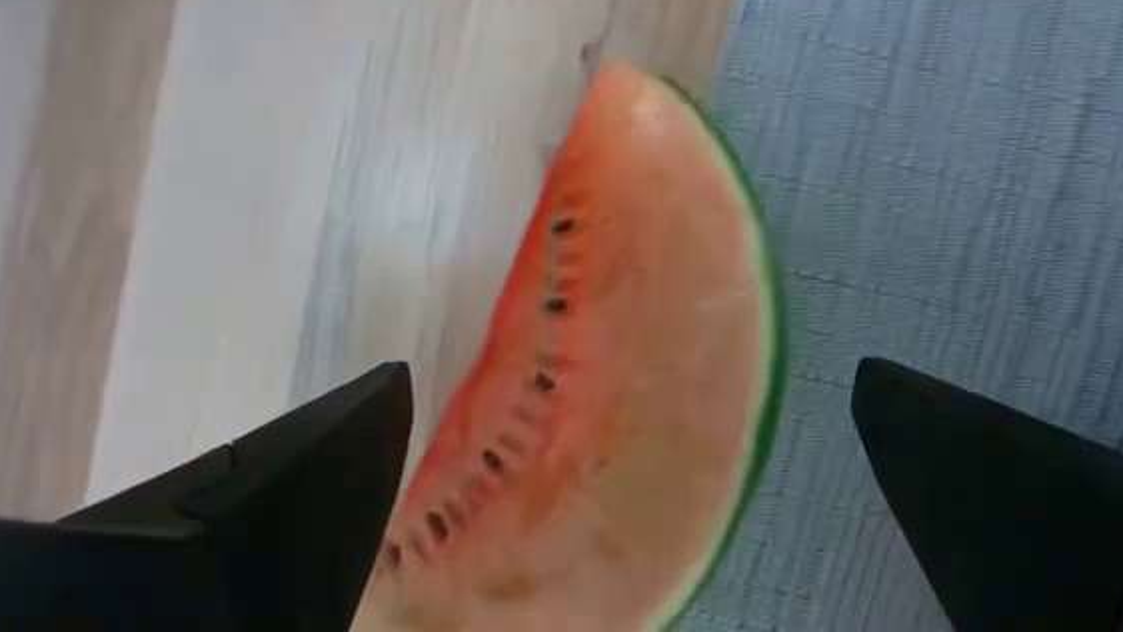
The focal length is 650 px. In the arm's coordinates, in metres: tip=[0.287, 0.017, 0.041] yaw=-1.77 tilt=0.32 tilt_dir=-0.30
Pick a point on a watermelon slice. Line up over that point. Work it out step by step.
Watermelon slice: pixel (616, 373)
Where the gripper would land: (623, 374)
Error right in the image ≈ -0.001 m
Error up in the image ≈ 0.001 m
Image right, in the arm's axes = (cos(yaw), sin(yaw)) = (cos(-1.77), sin(-1.77)) = (-0.198, -0.980)
Image up, in the arm's axes = (-sin(yaw), cos(yaw)) = (0.980, -0.198)
Move = error right × image right + error up × image up = -0.001 × (-0.198, -0.980) + 0.001 × (0.980, -0.198) = (0.001, 0.001) m
Target = tip + move = (0.287, 0.017) + (0.001, 0.001) = (0.288, 0.018) m
Length of the move = √(0.001² + 0.001²) = 0.001 m
Already lined up (within 0.02 m)? 0.001 < 0.02, so yes
